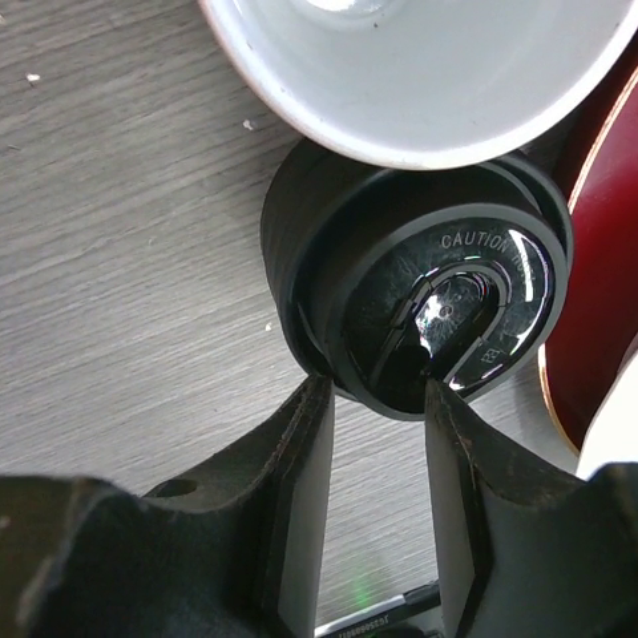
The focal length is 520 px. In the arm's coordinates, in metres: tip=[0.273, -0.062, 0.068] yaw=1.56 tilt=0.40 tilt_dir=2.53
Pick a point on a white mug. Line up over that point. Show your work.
White mug: at (416, 85)
Where the gripper would land: (377, 385)
Offset right in the picture ~ 0.005 m
Offset up in the picture ~ 0.080 m
Picture right, in the arm's axes = (cos(yaw), sin(yaw)) = (cos(1.56), sin(1.56)) = (0.011, 1.000)
Picture up, in the arm's axes = (-sin(yaw), cos(yaw)) = (-1.000, 0.011)
Move = offset right * picture right + offset up * picture up = 0.005 * (0.011, 1.000) + 0.080 * (-1.000, 0.011) = (-0.080, 0.006) m
Goal = tip + move = (0.273, -0.062) + (-0.080, 0.006) = (0.193, -0.056) m
Length of the move = sqrt((-0.080)**2 + 0.006**2) = 0.080 m
Lined up before the move (within 0.02 m)? 0.080 >= 0.02, so no
